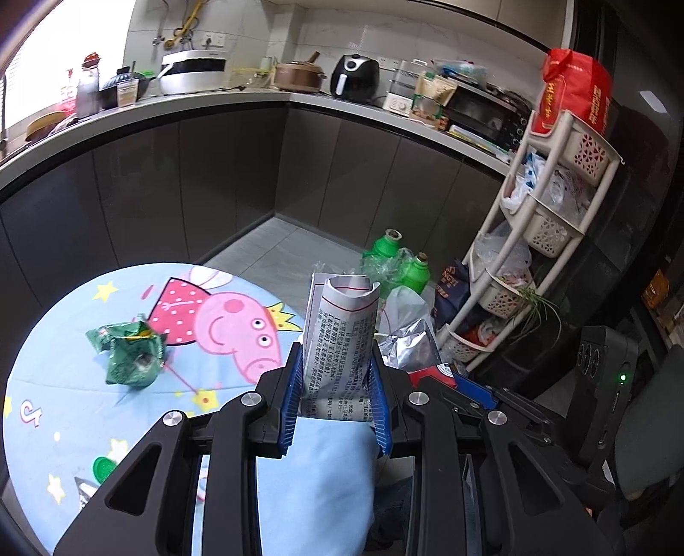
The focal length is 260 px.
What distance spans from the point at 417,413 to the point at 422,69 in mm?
1555

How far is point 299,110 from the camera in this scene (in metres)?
1.134

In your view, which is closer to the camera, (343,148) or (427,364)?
(427,364)

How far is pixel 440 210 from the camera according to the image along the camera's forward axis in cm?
115.9

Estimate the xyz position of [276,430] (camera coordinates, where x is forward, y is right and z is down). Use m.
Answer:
(0.067, -0.017, 0.041)

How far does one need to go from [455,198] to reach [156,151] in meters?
1.240

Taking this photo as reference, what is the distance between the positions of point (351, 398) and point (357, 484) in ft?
0.623

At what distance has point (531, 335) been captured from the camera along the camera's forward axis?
0.703 meters

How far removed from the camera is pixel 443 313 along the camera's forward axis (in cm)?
98.2

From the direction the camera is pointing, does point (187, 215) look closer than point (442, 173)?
Yes

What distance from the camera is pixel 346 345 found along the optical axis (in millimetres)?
102

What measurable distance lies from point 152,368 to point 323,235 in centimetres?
135.9

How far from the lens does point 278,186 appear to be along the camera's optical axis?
1468 mm

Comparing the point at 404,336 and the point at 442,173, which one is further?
the point at 442,173

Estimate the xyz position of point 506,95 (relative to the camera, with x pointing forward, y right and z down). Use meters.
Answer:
(0.869, 0.890, -1.008)

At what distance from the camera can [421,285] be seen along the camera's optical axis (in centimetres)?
98.6

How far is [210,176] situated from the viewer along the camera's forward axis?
946 mm

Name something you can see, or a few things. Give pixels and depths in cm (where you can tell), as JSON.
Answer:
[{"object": "round blue cartoon table", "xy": [64, 385]}, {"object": "folded printed paper leaflet", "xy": [340, 329], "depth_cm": 9.9}, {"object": "green bottle cap", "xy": [103, 466]}, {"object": "white basket rack", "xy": [539, 240], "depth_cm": 58.5}, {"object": "crumpled green wrapper", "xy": [133, 355], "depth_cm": 24.0}]
